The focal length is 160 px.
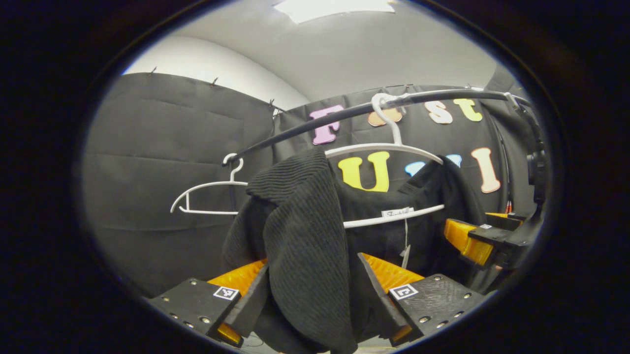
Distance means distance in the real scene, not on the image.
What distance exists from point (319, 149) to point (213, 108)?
1.152 meters

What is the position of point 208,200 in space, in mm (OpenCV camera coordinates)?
(-603, 134, 749)

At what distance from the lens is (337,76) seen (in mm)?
2109

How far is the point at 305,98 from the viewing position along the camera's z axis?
2.621 metres

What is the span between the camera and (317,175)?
0.130 metres

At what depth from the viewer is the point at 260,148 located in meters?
0.365

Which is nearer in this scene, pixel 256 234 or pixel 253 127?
pixel 256 234

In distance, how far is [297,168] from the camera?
140mm

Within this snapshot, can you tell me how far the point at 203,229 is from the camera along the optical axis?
0.677 metres

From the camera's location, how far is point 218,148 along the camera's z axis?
867 mm

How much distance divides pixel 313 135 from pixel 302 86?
2008mm

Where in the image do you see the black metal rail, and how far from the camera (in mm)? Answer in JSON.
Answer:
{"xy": [304, 128], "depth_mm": 290}

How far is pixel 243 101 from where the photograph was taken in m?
1.090

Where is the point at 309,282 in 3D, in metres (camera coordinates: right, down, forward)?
(-0.003, 0.079, 0.085)

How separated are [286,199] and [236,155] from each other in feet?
1.272

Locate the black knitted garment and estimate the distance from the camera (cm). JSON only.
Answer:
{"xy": [305, 236], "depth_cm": 10.5}

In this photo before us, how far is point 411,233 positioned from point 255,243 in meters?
0.217

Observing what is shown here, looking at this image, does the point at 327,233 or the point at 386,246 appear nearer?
the point at 327,233

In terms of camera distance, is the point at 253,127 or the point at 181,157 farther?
the point at 253,127
